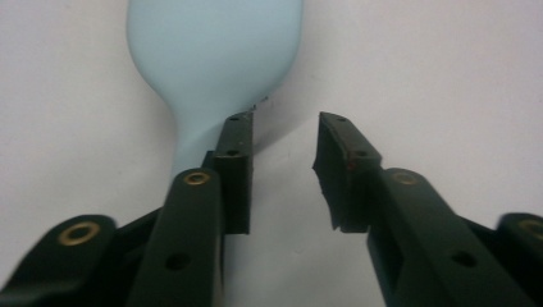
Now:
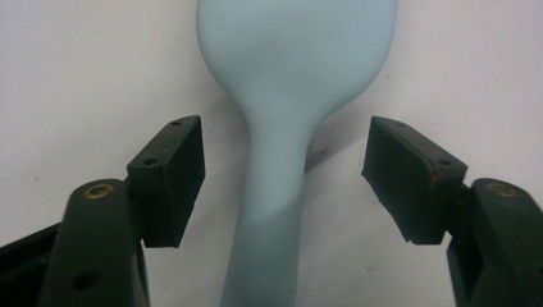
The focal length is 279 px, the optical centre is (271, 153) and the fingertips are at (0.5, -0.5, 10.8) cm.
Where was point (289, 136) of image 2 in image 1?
[211, 127]
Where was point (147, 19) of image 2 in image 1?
[94, 32]
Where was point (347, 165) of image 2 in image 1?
[278, 157]
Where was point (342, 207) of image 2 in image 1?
[275, 196]
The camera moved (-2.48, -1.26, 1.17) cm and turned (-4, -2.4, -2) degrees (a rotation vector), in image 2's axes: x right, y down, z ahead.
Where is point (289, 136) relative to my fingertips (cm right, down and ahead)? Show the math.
Match in image 1: (211, 127)
Lens distortion: small
Without the rotation = (211, 127) rotated by (4, 2.4, 2) degrees = (224, 106)
Shift in x = 224 - 289 = -65 px
Pixels from centre = 224 - 271 = -47 px
Depth = (focal length · move right - pixels from centre · move ahead) / shift = (279 · (-2.48) - (-47) · 1.17) / (-65) = (-691.92 - (-54.99)) / (-65) = -636.93 / (-65) = 9.8 cm
Right of the camera = (x - centre x) · depth / focal length = (289 - 271) · 9.8 / 279 = 0.6 cm
Down from the camera = (y - centre y) · depth / focal length = (136 - 153) · 9.8 / 279 = -0.6 cm
From the fingertips = (right, down, depth) - fingertips = (0.6, -0.6, 9.8) - (0.5, -0.5, 10.8) = (0.1, -0.1, -1.0) cm
Between the fingers? yes
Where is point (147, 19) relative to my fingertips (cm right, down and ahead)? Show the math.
Match in image 1: (94, 32)
Lens distortion: small
Without the rotation = (94, 32) rotated by (4, 2.4, 2) degrees = (109, 5)
Shift in x = 109 - 147 = -38 px
Pixels from centre = 109 - 271 = -162 px
Depth = (focal length · move right - pixels from centre · move ahead) / shift = (279 · (-2.48) - (-162) · 1.17) / (-38) = (-691.92 - (-189.54)) / (-38) = -502.38 / (-38) = 13.2 cm
Right of the camera = (x - centre x) · depth / focal length = (147 - 271) · 13.2 / 279 = -5.9 cm
Down from the camera = (y - centre y) · depth / focal length = (19 - 153) · 13.2 / 279 = -6.3 cm
From the fingertips = (right, down, depth) - fingertips = (-5.9, -6.3, 13.2) - (0.5, -0.5, 10.8) = (-6.4, -5.8, 2.4) cm
Between the fingers? no
